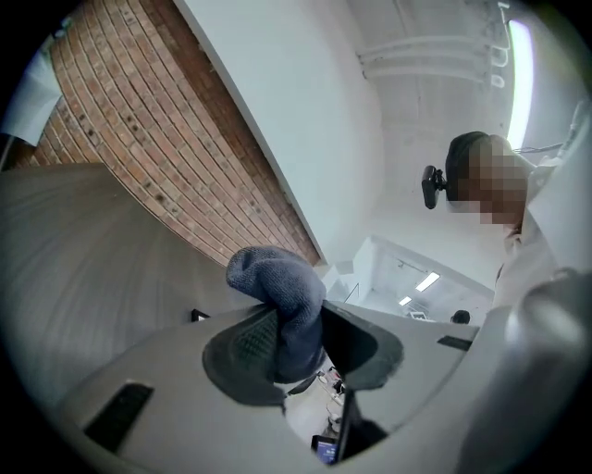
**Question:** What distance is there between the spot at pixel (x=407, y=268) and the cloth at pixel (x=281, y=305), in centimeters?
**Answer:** around 415 centimetres

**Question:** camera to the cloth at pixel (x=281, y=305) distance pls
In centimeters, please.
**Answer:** around 9 centimetres

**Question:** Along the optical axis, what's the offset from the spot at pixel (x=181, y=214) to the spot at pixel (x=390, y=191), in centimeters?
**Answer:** around 151 centimetres

